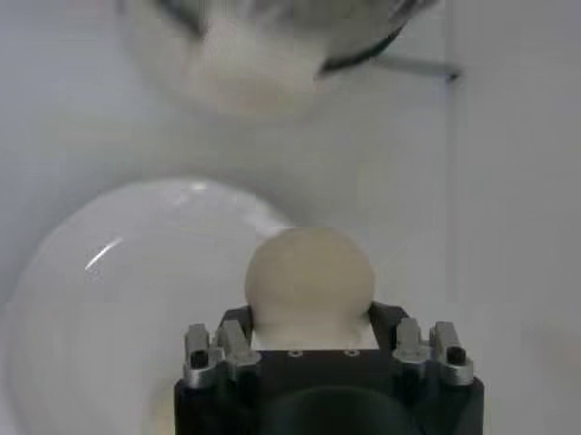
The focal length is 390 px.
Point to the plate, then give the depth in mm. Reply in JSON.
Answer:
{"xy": [92, 319], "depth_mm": 374}

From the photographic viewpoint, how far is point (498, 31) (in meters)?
0.526

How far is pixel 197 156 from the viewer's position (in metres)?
0.431

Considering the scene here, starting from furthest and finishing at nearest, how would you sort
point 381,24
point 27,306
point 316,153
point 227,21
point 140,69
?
point 316,153 > point 140,69 > point 27,306 > point 381,24 > point 227,21

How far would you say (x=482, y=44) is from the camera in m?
0.545

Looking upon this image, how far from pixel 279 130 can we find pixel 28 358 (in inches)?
13.49

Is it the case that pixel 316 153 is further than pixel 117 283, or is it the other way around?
pixel 316 153

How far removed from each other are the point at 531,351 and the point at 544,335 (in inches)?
1.00

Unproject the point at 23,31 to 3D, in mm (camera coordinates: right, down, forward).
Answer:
(-262, -183, 386)

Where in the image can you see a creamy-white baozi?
[308, 283]

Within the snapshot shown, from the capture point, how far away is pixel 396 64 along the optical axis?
1.766 ft

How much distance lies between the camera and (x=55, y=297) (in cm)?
36.1

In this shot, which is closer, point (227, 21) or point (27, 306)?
point (227, 21)

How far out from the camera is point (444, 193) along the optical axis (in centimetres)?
54.3

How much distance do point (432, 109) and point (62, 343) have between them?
53.0 centimetres

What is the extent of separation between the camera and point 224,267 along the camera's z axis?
0.423 meters

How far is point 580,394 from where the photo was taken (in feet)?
1.217

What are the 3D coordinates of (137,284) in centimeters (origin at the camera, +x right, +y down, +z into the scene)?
(-15.3, 6.7, 39.2)

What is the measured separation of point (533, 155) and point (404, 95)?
0.599 feet
